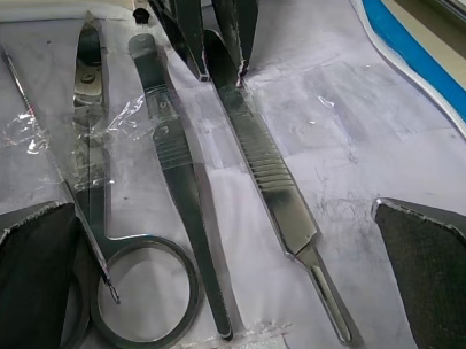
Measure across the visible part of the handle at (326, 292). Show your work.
True span ≈ 2.2 cm
Edges: (304, 248), (352, 342)
Apparent span = √((352 − 304)² + (342 − 248)²) = 106 px
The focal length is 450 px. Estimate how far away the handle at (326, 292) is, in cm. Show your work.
Distance = focal length × true span / apparent span = 450 × 2.2 / 106 = 9.3 cm
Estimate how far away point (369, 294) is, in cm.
9.6
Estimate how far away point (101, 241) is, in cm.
10.6
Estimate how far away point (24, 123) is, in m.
0.133
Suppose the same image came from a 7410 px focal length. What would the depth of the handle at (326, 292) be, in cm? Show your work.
Distance = focal length × true span / apparent span = 7410 × 2.2 / 106 = 153.8 cm
